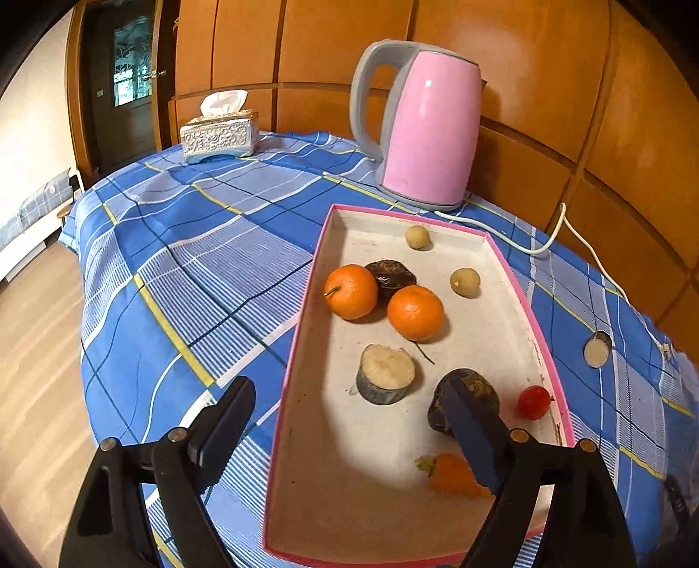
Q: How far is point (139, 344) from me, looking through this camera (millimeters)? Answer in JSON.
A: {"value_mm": 169}
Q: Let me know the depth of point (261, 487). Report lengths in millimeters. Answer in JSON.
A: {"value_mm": 117}
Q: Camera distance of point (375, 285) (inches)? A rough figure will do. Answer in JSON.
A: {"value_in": 7}
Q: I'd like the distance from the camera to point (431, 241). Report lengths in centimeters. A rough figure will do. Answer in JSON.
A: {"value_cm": 28}
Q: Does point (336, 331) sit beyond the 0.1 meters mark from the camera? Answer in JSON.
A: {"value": true}
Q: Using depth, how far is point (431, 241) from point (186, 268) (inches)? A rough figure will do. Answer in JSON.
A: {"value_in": 10}
